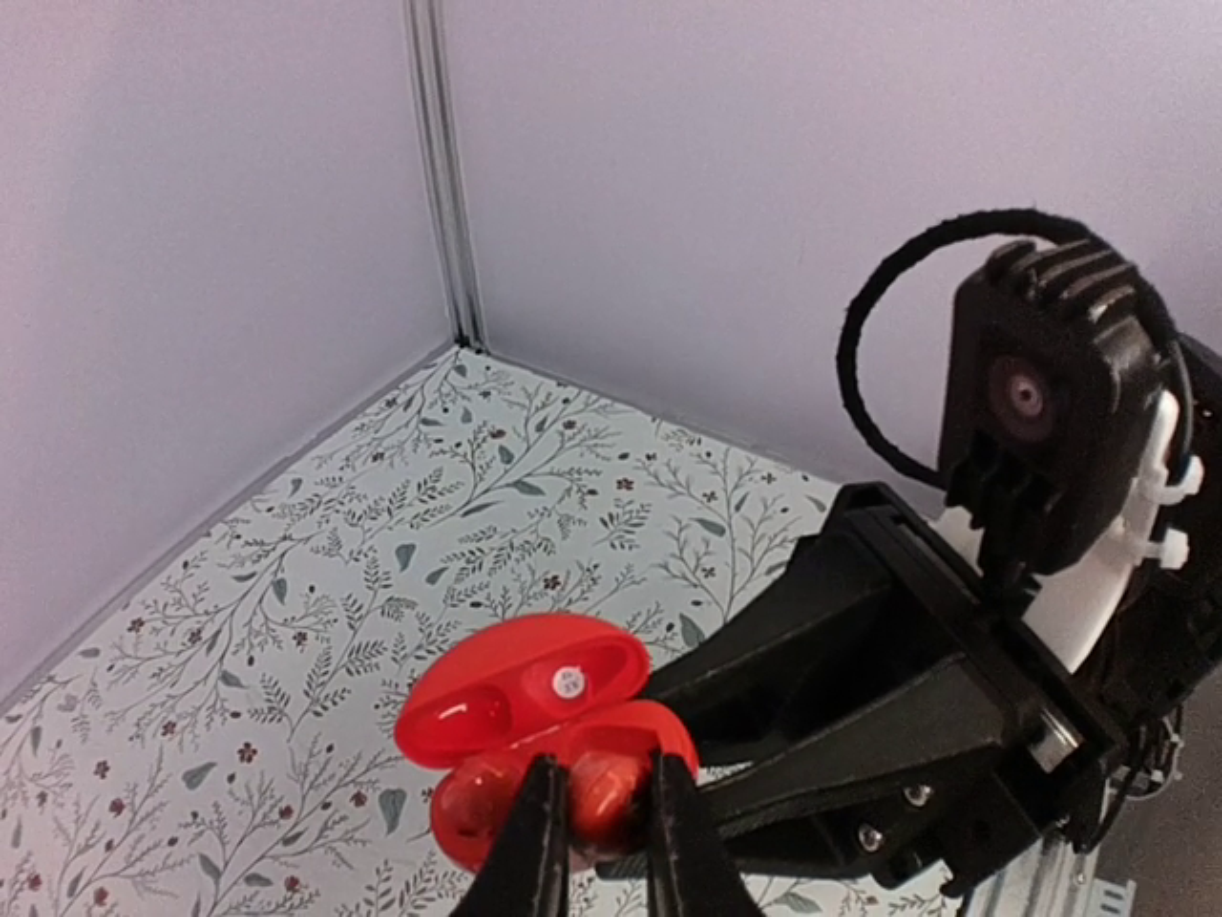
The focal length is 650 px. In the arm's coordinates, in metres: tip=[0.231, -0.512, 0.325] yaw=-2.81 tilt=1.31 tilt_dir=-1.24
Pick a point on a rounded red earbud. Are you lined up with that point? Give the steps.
Rounded red earbud: pixel (604, 782)
Going straight down, the gripper lands at: (607, 779)
Error right in the picture ≈ 0.000 m
Error up in the picture ≈ -0.002 m
Picture right, in the arm's axes = (cos(yaw), sin(yaw)) = (cos(-2.81), sin(-2.81)) = (-0.946, -0.326)
Picture up, in the arm's axes = (-sin(yaw), cos(yaw)) = (0.326, -0.946)
Move = error right * picture right + error up * picture up = 0.000 * (-0.946, -0.326) + (-0.002) * (0.326, -0.946) = (-0.001, 0.002) m
New position = tip + move = (0.231, -0.512) + (-0.001, 0.002) = (0.230, -0.510) m
Distance to move = sqrt((-0.001)^2 + 0.002^2) = 0.002 m
Lined up (within 0.02 m)? 0.002 < 0.02, so yes
